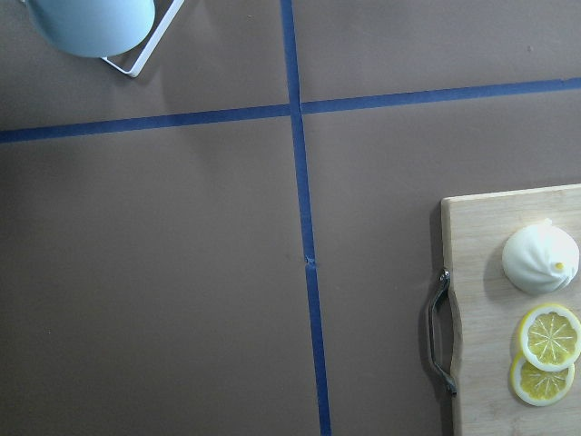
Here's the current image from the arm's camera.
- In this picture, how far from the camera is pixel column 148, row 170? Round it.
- Roughly 36 centimeters.
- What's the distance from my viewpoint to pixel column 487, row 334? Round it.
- That's 37 centimeters.
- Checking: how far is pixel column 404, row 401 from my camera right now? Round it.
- That's 39 centimeters.
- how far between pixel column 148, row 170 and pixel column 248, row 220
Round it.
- Close to 9 centimeters.
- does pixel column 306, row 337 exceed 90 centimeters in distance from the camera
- No
